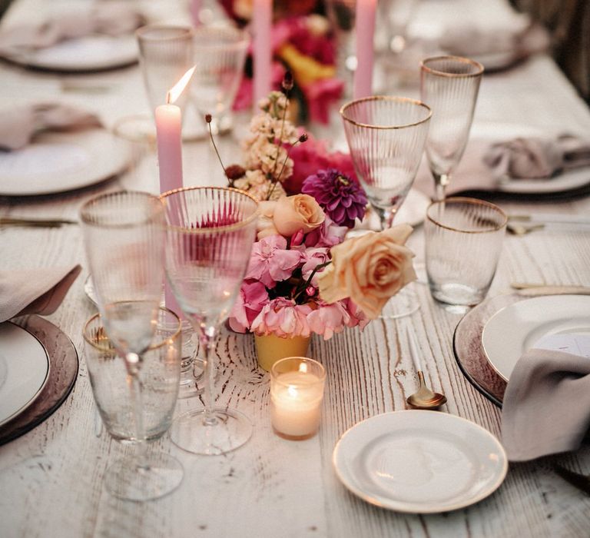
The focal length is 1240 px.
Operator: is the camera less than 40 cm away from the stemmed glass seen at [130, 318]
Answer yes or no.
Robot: No.
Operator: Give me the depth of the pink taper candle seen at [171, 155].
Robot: 110.2 cm.
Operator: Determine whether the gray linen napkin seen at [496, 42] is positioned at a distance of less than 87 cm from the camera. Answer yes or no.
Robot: No.
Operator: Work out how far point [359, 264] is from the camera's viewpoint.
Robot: 95.8 cm.
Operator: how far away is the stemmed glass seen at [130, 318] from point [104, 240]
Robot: 6.8 cm.
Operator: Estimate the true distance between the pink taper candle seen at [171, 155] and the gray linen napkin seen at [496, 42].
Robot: 104.6 cm.
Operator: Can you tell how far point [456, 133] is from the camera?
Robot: 129.0 cm.
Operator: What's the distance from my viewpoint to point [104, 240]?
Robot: 88.2 cm.
